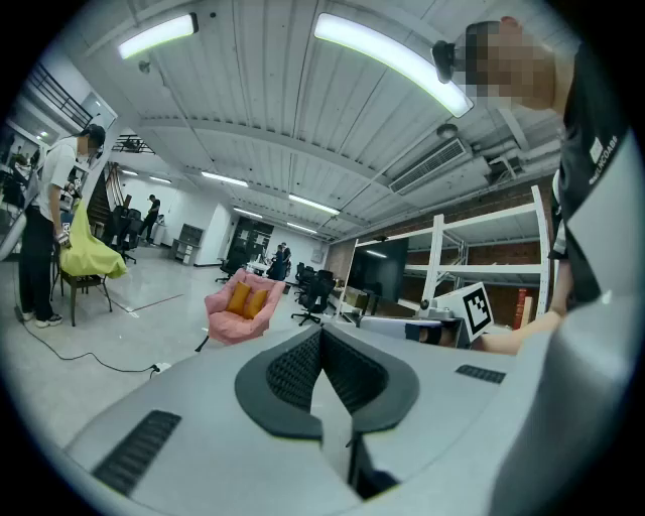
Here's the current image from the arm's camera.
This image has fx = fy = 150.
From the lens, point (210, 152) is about 8 feet away.
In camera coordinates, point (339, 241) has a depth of 16 feet.
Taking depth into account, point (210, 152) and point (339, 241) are 14 feet apart.
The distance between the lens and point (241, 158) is 9 feet.
